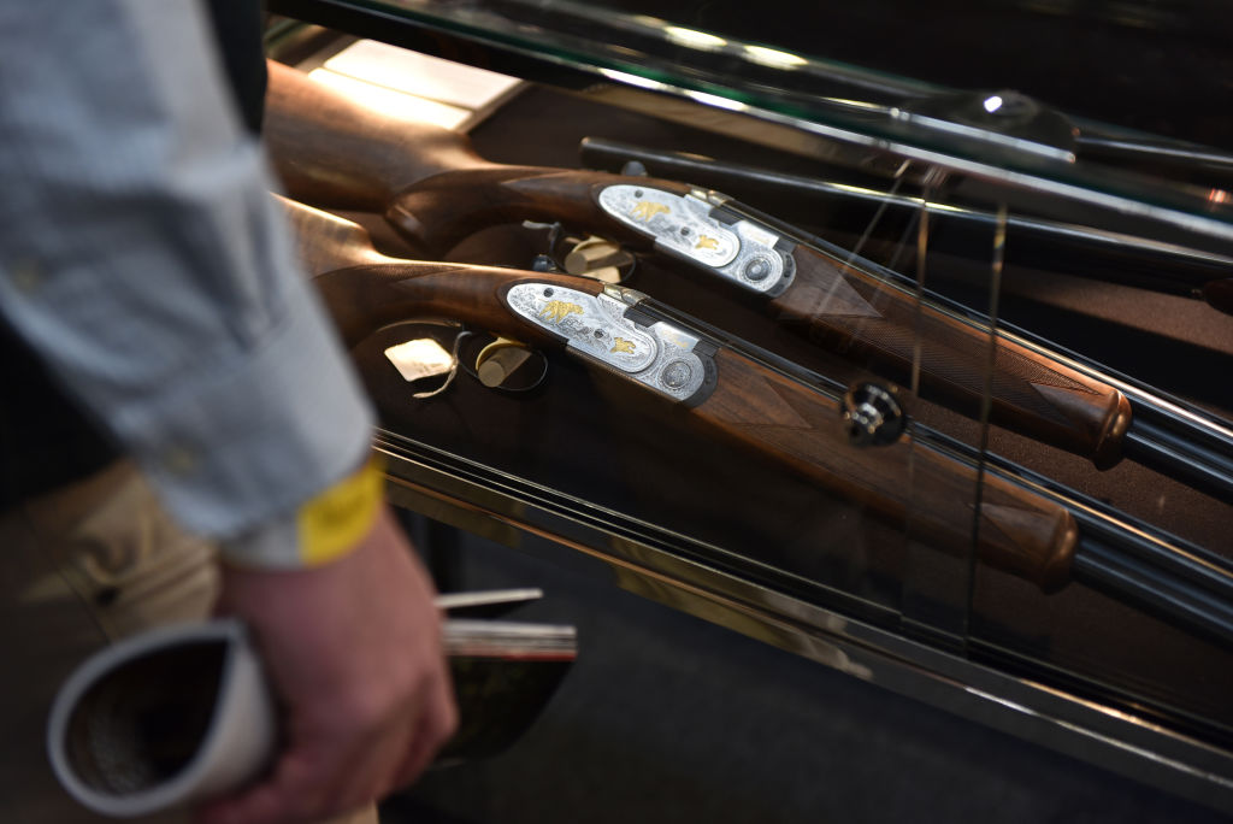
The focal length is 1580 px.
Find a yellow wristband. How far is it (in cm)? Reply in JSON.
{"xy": [340, 516], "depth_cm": 74.0}
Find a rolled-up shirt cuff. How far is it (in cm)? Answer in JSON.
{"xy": [258, 429], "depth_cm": 72.1}
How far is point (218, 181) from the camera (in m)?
0.70
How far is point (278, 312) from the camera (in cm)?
72.1
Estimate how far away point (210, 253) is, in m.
0.70
